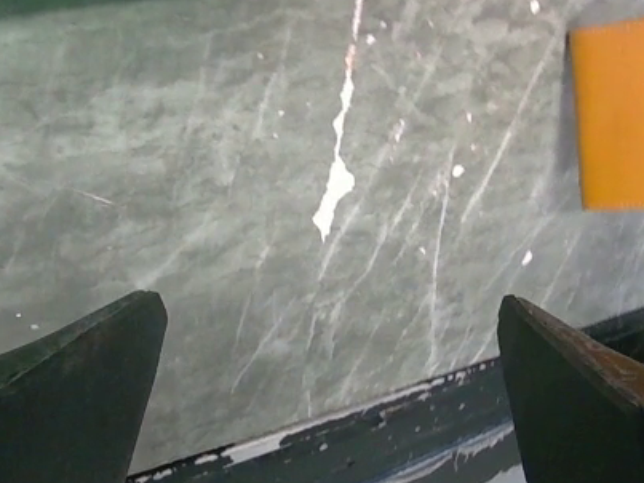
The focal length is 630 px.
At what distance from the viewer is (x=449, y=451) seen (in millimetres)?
428

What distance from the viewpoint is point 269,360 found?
0.989 feet

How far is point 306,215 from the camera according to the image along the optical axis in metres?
0.282

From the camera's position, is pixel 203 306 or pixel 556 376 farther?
pixel 203 306

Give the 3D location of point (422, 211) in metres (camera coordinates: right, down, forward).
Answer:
(0.053, -0.016, 0.327)

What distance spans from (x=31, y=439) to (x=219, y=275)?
0.175 m

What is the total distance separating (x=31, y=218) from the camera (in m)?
0.213

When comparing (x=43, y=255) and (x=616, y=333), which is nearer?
(x=43, y=255)

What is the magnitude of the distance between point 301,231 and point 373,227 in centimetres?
4.3

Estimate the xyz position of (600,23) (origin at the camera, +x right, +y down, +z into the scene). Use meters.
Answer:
(0.165, -0.130, 0.359)

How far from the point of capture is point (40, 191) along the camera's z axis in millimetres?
211

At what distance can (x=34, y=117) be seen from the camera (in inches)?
7.94

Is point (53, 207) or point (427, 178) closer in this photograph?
point (53, 207)

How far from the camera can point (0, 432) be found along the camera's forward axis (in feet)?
0.276

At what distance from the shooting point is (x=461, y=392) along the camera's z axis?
415 millimetres

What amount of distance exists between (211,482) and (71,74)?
20.2 cm

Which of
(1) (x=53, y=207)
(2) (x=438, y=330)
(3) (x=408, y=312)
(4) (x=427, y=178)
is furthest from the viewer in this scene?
(2) (x=438, y=330)

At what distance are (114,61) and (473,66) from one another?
0.179 metres

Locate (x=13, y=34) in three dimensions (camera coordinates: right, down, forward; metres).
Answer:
(-0.092, -0.062, 0.190)

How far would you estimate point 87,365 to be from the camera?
0.361 ft

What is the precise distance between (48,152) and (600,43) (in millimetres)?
287

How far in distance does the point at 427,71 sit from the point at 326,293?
0.117 meters

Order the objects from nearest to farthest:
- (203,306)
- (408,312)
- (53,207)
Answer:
(53,207)
(203,306)
(408,312)
